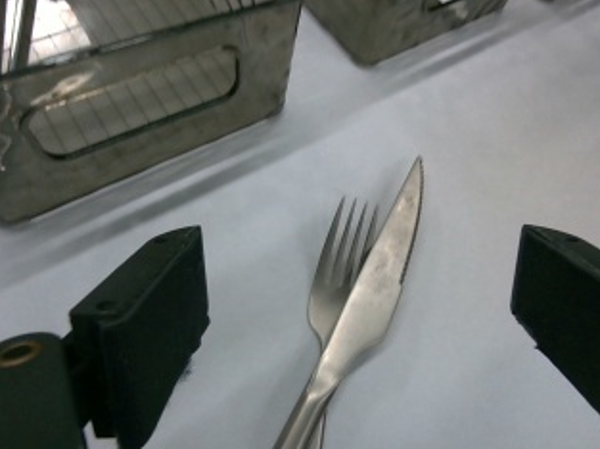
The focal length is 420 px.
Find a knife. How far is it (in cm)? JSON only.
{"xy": [369, 309], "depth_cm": 18.0}
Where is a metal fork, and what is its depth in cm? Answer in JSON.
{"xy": [340, 261], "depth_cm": 19.5}
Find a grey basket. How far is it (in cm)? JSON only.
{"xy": [4, 146], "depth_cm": 14.2}
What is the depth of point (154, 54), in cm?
14.7
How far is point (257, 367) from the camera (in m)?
0.172
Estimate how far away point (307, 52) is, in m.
0.259
